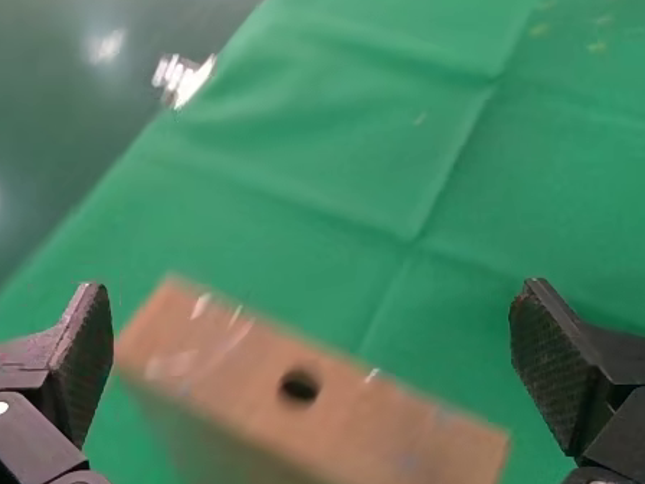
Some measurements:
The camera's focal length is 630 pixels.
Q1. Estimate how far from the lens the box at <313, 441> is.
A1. 265 mm

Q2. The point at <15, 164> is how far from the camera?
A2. 640 mm

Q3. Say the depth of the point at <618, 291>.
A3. 602 mm

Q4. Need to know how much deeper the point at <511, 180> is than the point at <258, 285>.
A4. 97 mm

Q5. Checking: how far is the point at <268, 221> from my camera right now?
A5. 624 mm

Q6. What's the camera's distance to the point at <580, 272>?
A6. 611 mm

